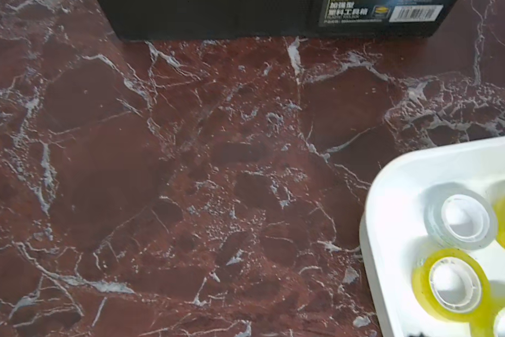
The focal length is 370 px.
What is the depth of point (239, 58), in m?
0.378
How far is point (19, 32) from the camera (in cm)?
41.2
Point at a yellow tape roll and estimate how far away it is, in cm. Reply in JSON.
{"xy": [451, 285], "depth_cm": 28.6}
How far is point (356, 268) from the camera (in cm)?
29.7
